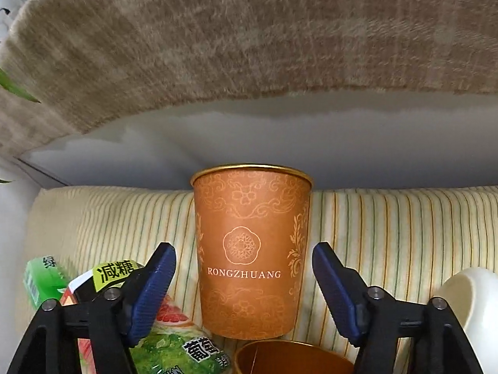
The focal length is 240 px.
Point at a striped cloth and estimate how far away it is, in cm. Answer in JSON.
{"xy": [422, 228], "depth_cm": 12.2}
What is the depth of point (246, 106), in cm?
14.2
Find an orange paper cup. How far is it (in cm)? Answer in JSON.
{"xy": [251, 255], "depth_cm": 9.8}
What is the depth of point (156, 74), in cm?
12.0
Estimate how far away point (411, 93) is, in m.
0.102
